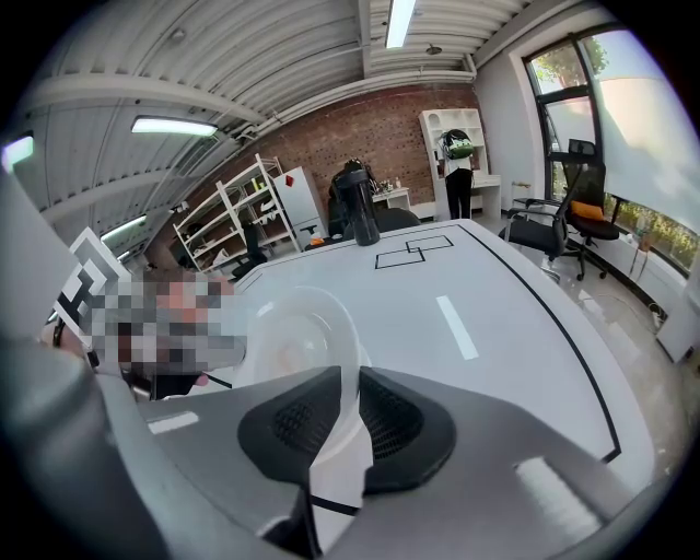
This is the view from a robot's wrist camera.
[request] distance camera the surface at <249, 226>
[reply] about 2.387 metres
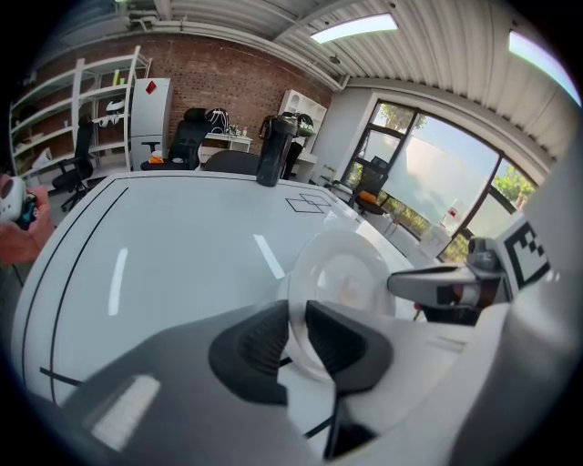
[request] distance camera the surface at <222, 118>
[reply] about 1.617 metres
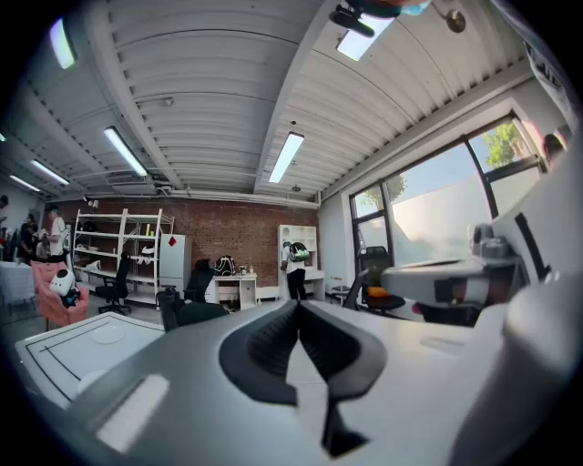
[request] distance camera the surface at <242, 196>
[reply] about 2.991 metres
